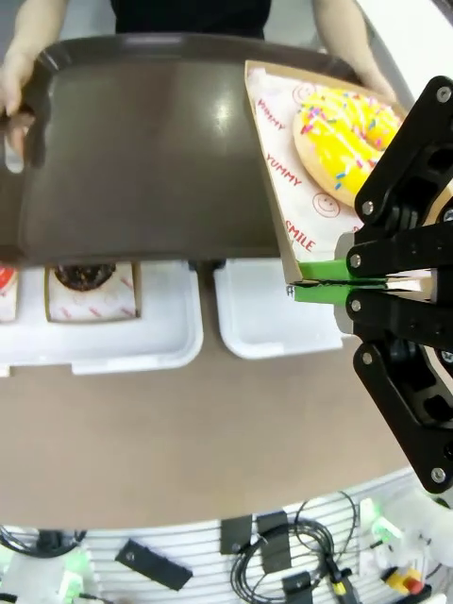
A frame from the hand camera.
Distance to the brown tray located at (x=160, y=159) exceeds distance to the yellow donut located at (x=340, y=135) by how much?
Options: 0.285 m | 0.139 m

0.139 m

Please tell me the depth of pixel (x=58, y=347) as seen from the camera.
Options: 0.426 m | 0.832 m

0.426 m

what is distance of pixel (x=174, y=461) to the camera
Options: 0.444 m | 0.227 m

0.444 m

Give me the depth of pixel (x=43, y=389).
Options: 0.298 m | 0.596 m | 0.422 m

0.422 m

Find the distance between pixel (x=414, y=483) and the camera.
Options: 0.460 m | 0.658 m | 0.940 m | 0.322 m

0.658 m

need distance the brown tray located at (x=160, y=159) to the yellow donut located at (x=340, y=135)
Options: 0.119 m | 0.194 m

0.194 m

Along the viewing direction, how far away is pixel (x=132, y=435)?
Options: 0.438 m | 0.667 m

0.438 m

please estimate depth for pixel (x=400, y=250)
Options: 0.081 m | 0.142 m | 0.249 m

0.081 m

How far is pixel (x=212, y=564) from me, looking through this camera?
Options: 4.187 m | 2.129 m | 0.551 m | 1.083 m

0.551 m

